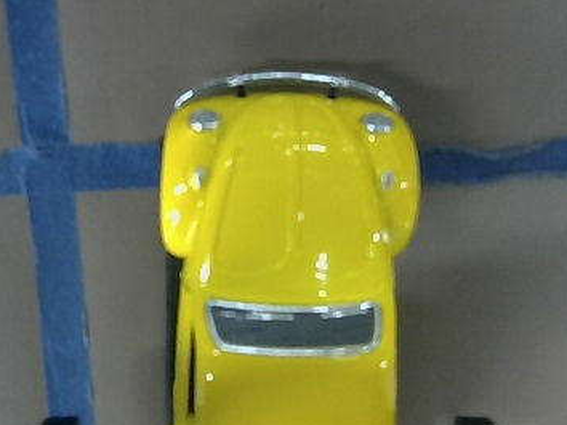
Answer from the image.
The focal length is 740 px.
Q: Need depth of the point at (183, 109) from the camera. A rough figure will do. Spell it out.
A: One hundred thirty-two millimetres
Q: Need depth of the point at (305, 273) from the camera. A rough figure will do. Spell it out.
A: One hundred twenty-seven millimetres
Q: Need depth of the point at (375, 26) from the camera. A rough figure will do. Spell it out.
A: One hundred fifty-three millimetres
Q: Need depth of the point at (127, 255) from the camera. A rough figure will do. Spell it out.
A: One hundred fifty-eight millimetres
